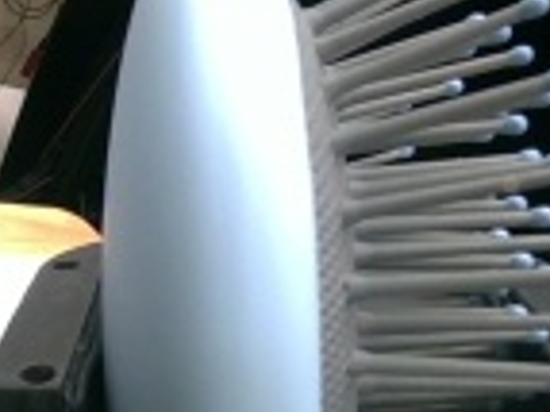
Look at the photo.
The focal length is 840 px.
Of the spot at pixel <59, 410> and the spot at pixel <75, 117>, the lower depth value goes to the spot at pixel <59, 410>.
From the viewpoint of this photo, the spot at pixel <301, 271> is 70 mm away.
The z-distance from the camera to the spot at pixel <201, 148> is 72 mm.
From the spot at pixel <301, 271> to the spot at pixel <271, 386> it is 10 mm.
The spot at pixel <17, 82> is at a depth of 1745 mm.
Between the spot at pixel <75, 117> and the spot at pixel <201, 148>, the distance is 1430 mm.
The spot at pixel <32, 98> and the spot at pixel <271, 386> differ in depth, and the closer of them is the spot at pixel <271, 386>.
